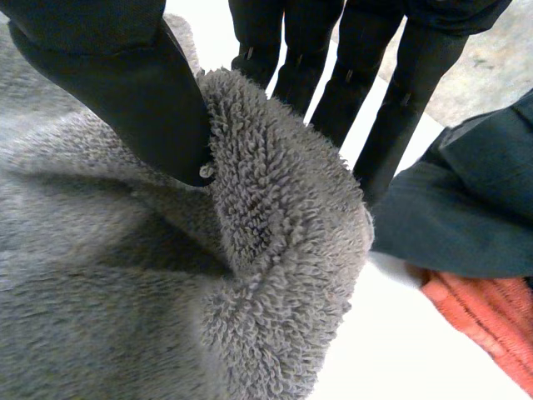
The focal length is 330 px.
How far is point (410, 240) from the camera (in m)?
0.225
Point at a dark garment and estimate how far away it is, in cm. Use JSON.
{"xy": [458, 208], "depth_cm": 23.3}
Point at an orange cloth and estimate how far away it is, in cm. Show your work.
Pixel: (491, 321)
Endpoints: (473, 341), (525, 283)
Size in pixels = √((525 − 473)² + (341 − 283)²) = 78 px
Actual size ≈ 5.7 cm
Distance from the camera = focal length × actual size ÷ size in pixels = 330 × 5.7 ÷ 78 = 24.1 cm
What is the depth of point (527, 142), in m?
0.200
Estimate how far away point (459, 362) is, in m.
0.233
